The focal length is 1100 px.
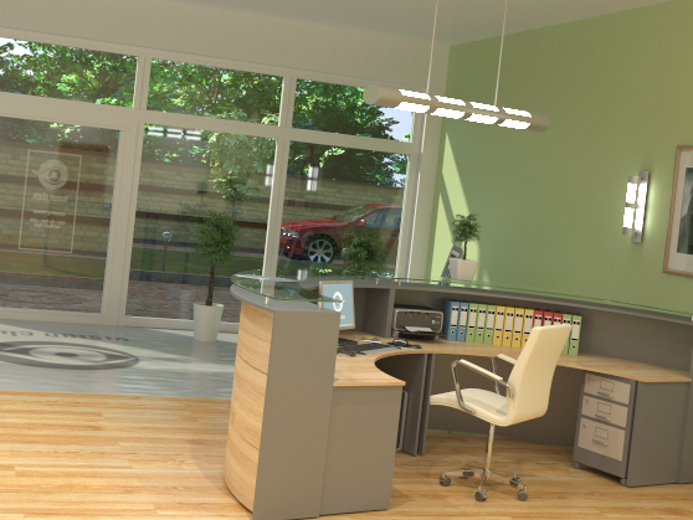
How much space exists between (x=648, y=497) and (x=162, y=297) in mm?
6412

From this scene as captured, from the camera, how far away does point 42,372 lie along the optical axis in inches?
346

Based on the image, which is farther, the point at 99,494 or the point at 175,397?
the point at 175,397

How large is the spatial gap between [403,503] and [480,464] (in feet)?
4.13

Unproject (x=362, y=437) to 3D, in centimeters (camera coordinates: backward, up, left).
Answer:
(-590, -94, -8)

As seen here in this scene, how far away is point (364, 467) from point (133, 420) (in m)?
2.20

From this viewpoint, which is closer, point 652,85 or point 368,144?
point 652,85

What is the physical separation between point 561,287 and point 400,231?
3155 mm

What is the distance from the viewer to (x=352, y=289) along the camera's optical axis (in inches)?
289

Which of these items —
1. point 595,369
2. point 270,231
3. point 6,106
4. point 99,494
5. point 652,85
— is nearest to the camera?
point 99,494

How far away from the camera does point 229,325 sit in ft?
40.2

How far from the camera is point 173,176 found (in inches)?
469

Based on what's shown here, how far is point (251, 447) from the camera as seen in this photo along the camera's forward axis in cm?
575

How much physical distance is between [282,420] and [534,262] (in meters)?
5.47

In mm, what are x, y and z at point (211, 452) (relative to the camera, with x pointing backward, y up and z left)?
(-6878, -1193, 838)

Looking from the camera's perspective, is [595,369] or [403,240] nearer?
[595,369]

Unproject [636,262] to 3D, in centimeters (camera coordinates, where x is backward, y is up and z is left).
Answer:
(-903, -2, -236)

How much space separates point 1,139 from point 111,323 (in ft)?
7.39

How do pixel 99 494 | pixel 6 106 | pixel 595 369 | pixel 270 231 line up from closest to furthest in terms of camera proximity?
pixel 99 494
pixel 595 369
pixel 6 106
pixel 270 231

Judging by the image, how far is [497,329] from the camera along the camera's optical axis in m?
8.01

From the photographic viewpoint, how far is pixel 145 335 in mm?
11342

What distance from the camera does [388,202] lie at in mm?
12786

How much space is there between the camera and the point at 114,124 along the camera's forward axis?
38.1 feet
